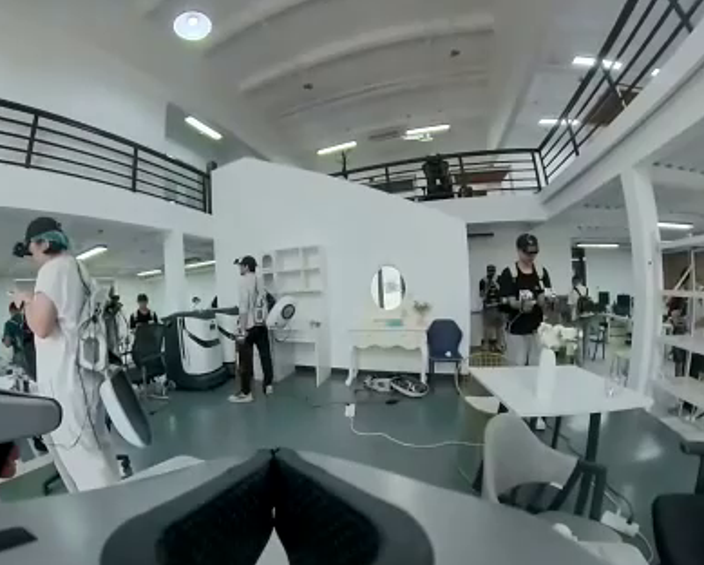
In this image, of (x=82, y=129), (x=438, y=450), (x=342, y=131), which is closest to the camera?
(x=438, y=450)

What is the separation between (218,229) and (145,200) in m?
1.369

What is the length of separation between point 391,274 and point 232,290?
2493 millimetres

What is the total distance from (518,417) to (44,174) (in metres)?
4.246

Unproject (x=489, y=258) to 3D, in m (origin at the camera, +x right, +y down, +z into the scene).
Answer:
(2.763, -0.515, 5.511)

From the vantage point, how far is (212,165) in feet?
15.414

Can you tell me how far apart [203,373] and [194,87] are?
5376mm

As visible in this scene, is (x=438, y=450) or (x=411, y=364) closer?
(x=438, y=450)

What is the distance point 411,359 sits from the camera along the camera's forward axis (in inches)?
140.44

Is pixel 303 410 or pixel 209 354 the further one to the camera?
pixel 209 354

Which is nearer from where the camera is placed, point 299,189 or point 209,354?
point 209,354

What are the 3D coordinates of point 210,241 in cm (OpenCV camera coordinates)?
(-246.9, -78.8, 441.0)

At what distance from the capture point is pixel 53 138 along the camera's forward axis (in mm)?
1853

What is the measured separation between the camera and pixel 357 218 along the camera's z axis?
384.4 cm

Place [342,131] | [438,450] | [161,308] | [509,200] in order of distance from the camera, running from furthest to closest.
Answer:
[342,131] → [161,308] → [509,200] → [438,450]

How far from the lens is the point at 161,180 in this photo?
355.8cm

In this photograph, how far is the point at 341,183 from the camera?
12.778 ft

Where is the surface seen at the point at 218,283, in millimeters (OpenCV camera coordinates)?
(-2224, -20, 4192)

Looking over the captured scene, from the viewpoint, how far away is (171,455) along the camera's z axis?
5.057 ft

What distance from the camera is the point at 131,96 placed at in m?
2.952

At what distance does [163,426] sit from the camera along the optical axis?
1961 mm

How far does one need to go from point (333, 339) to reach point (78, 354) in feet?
10.625

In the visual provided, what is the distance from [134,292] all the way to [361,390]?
6.016 metres
